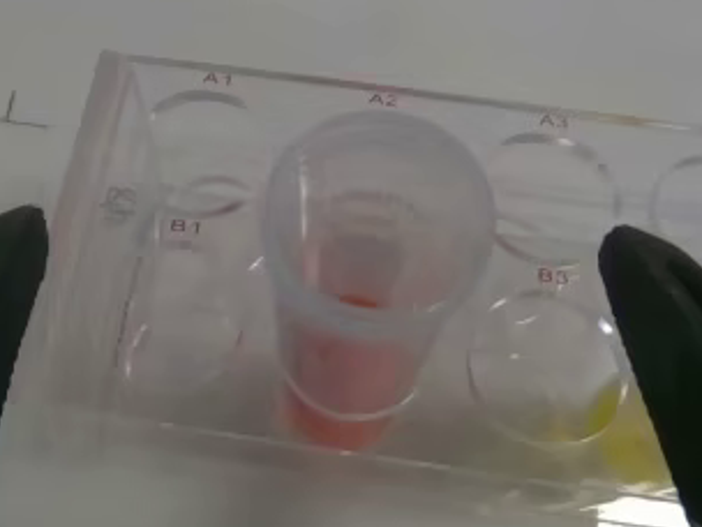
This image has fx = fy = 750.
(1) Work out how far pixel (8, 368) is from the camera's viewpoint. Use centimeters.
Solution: It's 9.4 cm away.
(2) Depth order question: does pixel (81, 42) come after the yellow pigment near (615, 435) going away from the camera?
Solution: yes
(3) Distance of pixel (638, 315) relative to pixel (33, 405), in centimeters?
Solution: 16.0 cm
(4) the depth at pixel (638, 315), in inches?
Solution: About 4.3 in from the camera.
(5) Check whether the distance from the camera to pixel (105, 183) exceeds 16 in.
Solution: no
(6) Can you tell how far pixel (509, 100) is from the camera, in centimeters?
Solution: Looks like 25.9 cm.
